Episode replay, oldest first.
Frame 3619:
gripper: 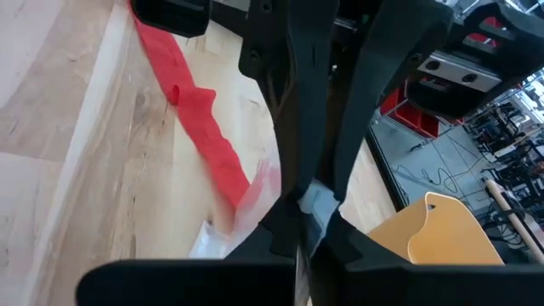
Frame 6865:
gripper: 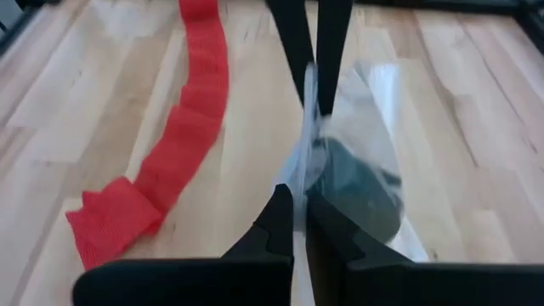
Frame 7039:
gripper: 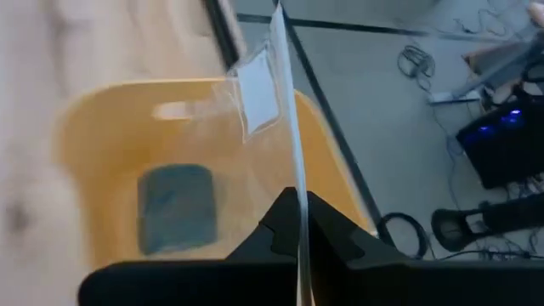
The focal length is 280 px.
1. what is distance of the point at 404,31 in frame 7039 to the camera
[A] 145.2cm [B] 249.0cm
[B]
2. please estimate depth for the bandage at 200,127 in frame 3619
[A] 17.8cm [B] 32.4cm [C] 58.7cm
[B]
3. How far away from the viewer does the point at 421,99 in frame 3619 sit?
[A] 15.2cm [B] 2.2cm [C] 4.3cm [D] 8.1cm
[A]
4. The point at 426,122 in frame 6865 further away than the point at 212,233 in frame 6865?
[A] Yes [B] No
[A]
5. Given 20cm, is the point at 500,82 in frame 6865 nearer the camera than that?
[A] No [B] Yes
[A]
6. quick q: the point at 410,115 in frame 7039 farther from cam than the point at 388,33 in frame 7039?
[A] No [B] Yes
[A]
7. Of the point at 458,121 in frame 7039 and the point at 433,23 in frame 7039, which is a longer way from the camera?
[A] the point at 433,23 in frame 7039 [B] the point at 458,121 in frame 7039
[A]
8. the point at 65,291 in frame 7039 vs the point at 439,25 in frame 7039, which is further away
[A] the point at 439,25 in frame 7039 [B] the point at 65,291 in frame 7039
[A]
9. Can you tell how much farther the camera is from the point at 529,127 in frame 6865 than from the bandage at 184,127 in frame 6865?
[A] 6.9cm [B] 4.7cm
[B]
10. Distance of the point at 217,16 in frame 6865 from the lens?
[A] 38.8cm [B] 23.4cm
[A]
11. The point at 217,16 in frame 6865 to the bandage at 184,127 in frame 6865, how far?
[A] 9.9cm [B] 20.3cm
[B]
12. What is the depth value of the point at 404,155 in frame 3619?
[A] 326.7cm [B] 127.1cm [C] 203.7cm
[A]
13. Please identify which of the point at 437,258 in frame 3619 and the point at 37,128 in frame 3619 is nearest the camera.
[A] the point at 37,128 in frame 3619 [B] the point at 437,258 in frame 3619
[A]
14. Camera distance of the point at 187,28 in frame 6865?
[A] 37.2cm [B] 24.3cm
[A]
